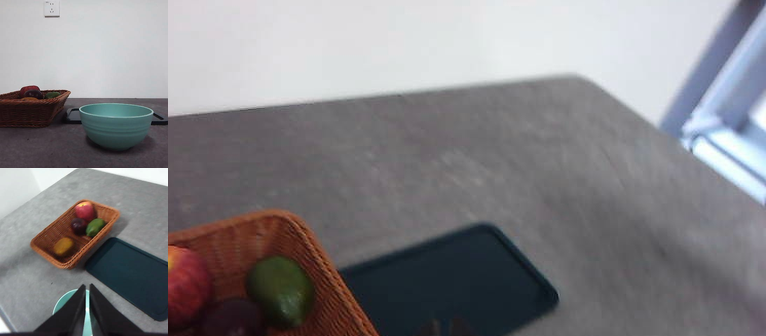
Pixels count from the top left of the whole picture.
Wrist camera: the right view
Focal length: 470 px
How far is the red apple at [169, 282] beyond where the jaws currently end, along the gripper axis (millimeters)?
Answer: 260
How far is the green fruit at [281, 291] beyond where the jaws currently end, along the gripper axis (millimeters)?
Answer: 292
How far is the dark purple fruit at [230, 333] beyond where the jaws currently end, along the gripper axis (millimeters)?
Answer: 238
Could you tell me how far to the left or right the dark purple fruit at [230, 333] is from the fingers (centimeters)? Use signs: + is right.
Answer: -18.5
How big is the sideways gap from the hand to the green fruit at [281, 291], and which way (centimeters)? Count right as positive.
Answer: -15.8
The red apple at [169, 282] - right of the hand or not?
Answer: Nope.
